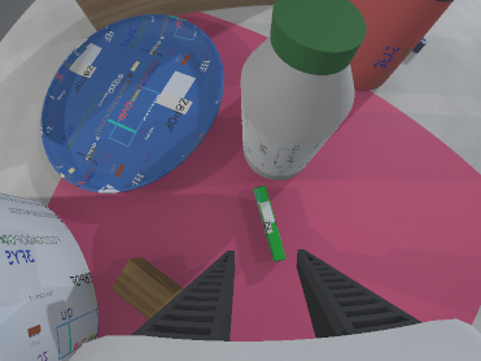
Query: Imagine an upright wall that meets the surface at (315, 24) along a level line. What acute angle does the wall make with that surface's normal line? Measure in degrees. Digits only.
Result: 0
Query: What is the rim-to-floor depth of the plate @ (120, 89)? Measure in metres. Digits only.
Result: 0.013
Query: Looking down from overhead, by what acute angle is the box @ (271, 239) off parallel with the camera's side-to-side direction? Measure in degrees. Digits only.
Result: 75
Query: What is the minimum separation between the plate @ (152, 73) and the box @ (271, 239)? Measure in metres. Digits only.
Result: 0.049
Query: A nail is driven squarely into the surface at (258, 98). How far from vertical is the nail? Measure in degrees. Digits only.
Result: 65
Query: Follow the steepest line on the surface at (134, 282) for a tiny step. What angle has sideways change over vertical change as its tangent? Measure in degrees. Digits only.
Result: 90
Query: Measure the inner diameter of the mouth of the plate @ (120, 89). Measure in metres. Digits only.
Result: 0.163
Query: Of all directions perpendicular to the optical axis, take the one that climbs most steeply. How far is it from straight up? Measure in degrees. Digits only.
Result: 79
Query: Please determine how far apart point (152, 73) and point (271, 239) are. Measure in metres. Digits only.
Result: 0.168
